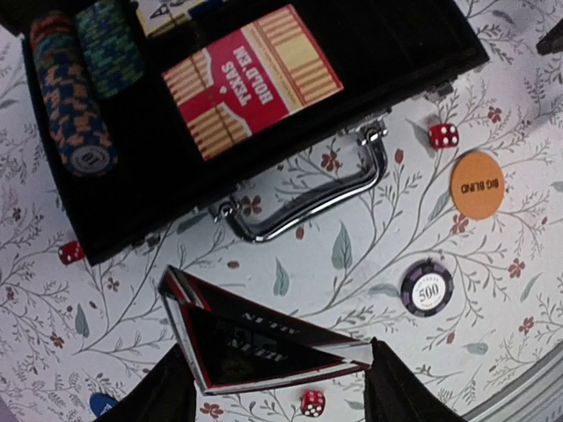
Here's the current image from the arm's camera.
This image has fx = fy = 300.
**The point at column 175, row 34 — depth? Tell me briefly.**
Its depth is about 6.7 inches.

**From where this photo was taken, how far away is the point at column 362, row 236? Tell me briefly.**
Roughly 7.5 inches from the viewpoint.

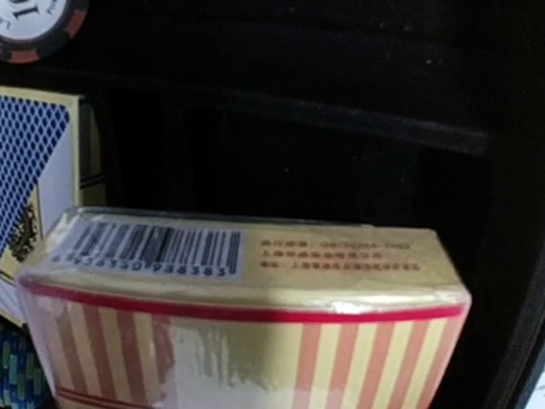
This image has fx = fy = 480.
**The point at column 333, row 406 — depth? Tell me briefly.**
Its depth is about 2.8 inches.

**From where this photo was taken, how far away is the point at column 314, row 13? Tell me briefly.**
Roughly 4.1 inches from the viewpoint.

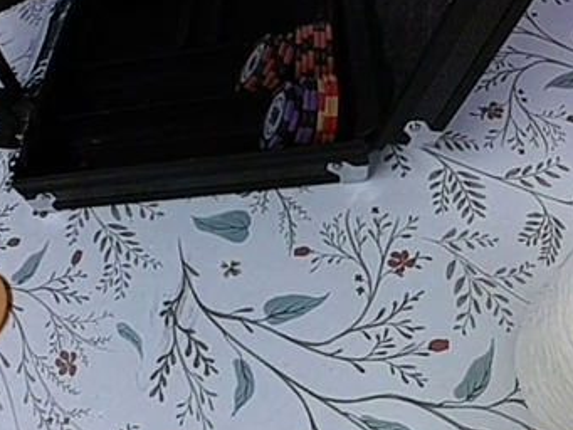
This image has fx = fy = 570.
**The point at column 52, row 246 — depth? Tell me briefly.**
Its depth is about 12.6 inches.

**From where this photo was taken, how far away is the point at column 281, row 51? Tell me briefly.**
Roughly 12.5 inches from the viewpoint.

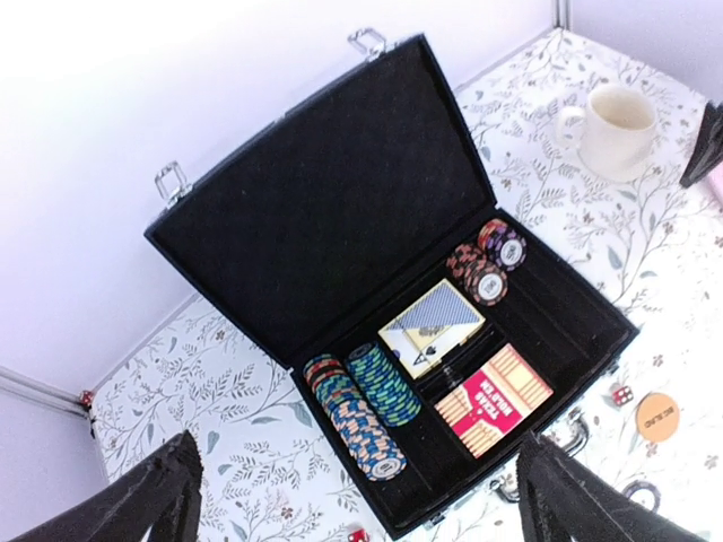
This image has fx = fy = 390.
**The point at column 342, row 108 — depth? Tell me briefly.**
Its depth is about 12.2 inches.

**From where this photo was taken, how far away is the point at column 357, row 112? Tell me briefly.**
Roughly 12.4 inches from the viewpoint.

